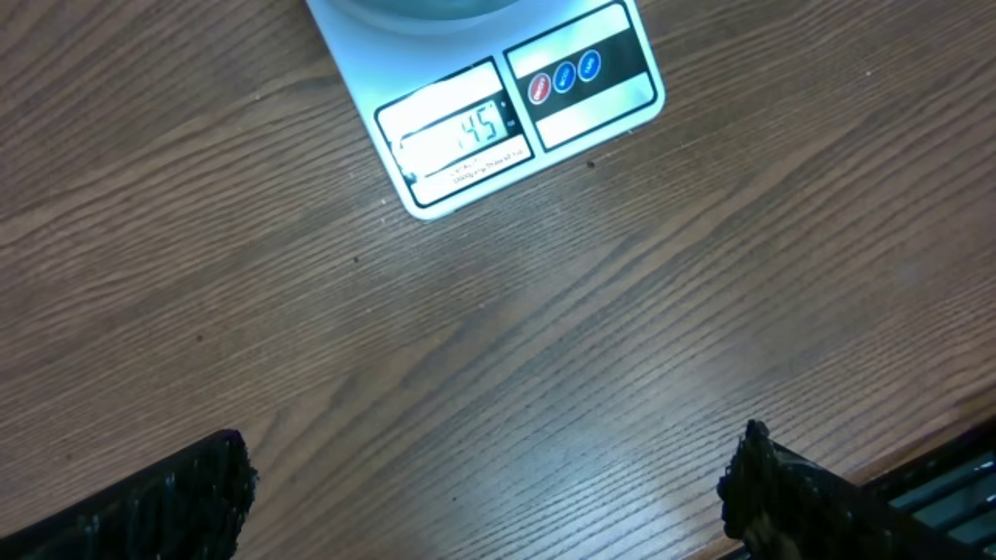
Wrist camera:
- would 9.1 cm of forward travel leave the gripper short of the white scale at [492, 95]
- yes
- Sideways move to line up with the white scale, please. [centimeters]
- 0.3 cm left
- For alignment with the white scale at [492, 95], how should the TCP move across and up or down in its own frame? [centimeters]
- 0.3 cm left, 4.4 cm up
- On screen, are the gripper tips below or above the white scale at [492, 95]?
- below
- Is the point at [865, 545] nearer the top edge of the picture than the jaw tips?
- no
